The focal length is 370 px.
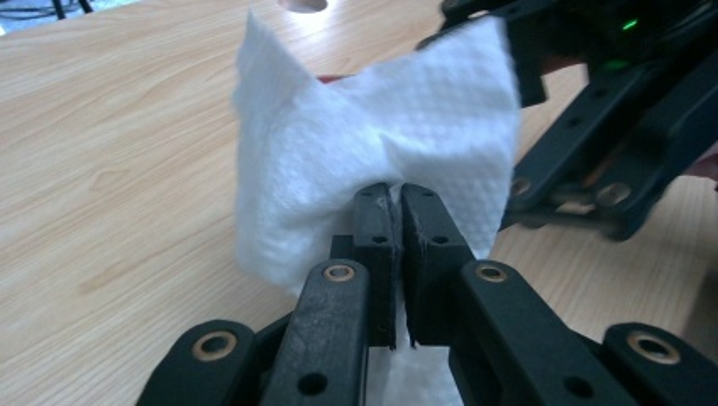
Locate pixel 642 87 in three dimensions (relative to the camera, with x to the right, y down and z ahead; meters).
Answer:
(0.076, -0.031, 0.098)

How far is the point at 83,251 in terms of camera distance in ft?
0.585

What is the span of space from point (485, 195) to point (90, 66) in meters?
0.306

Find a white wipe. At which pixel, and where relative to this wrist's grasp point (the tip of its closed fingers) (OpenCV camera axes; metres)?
(373,144), offset (-0.006, -0.023, -0.015)

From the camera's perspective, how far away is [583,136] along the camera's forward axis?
9.6 centimetres

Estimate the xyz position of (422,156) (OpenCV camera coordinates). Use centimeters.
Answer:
(1.6, -1.2, 9.3)

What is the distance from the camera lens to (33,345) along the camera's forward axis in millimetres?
150

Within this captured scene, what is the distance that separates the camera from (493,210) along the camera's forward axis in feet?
0.308

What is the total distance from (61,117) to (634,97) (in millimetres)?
298

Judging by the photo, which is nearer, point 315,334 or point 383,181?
point 315,334

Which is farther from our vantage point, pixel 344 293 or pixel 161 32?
pixel 161 32

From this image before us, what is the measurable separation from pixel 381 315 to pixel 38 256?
0.609 feet

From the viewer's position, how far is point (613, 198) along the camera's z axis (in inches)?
3.45

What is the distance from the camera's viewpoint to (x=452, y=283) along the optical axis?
7.1cm

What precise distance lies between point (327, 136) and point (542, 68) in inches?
4.10

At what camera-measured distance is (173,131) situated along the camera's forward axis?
23.6 centimetres

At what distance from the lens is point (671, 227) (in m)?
0.230

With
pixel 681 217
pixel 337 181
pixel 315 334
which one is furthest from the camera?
pixel 681 217
